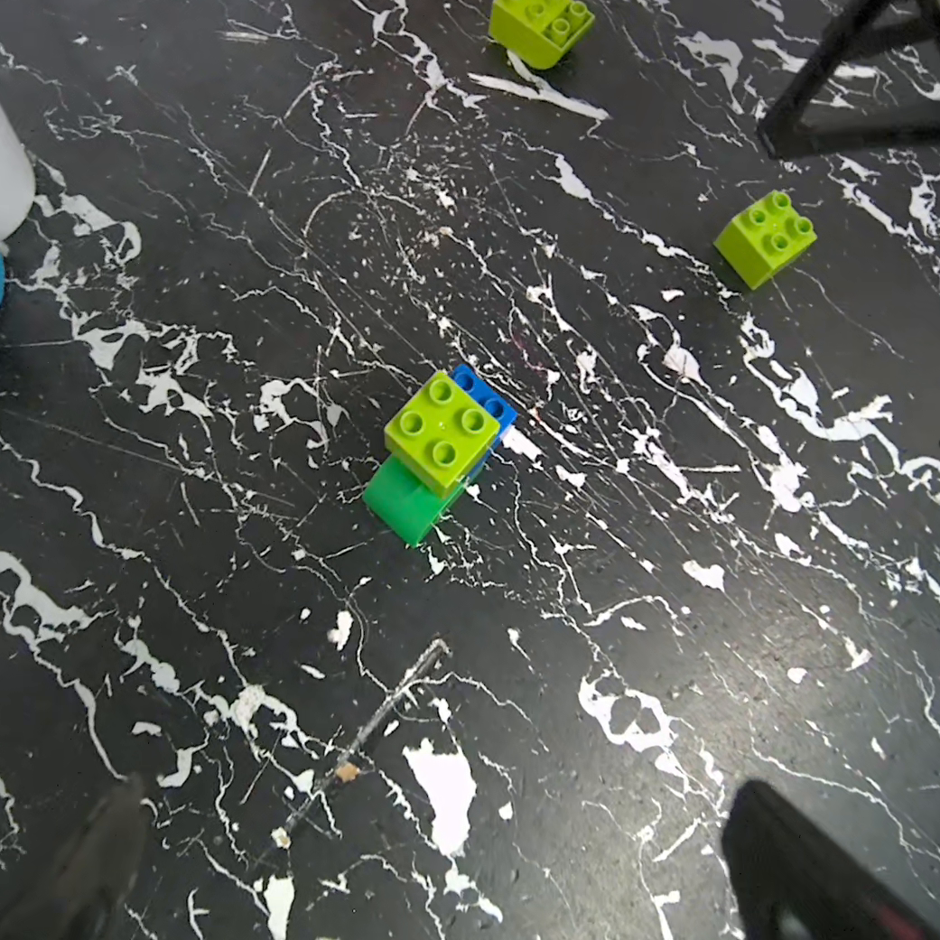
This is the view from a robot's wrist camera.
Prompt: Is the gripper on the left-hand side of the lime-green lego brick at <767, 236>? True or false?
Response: True.

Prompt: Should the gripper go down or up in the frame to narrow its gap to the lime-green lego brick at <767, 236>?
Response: Up.

